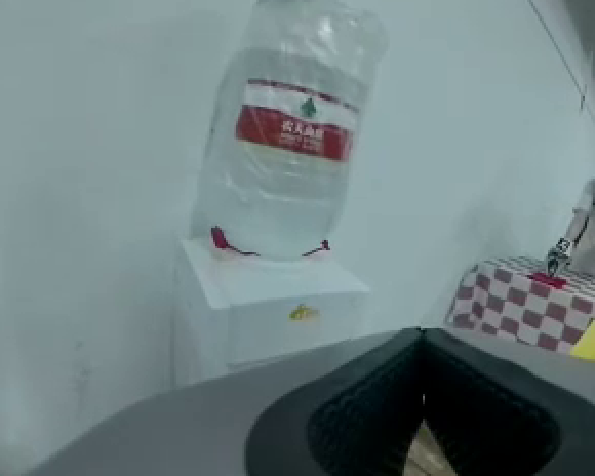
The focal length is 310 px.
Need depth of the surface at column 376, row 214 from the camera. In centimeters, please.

~87 cm.

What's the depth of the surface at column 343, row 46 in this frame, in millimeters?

~424 mm.

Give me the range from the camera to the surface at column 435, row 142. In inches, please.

~35 in.

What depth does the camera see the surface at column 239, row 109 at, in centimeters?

~46 cm.

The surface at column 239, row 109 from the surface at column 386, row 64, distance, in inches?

~19 in.

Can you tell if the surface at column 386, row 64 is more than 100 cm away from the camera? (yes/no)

No.

